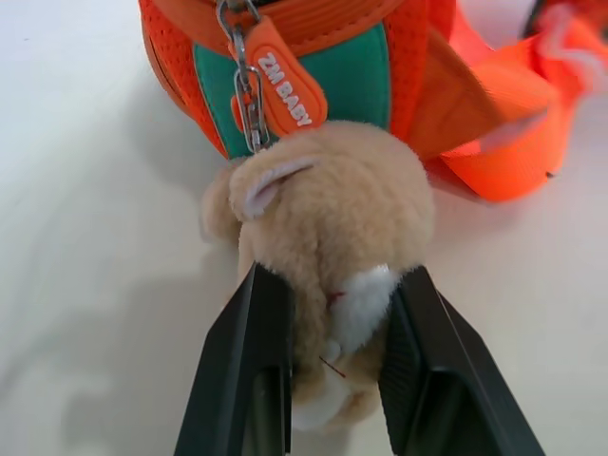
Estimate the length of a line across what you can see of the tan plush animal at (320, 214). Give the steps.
Real span ≈ 5.0 cm
Edge pixels: (285, 138), (384, 353)
Span in pixels = √((384 - 285)² + (353 - 138)²) = 237 px
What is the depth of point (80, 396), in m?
0.116
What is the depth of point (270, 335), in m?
0.063
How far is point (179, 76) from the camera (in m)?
0.115
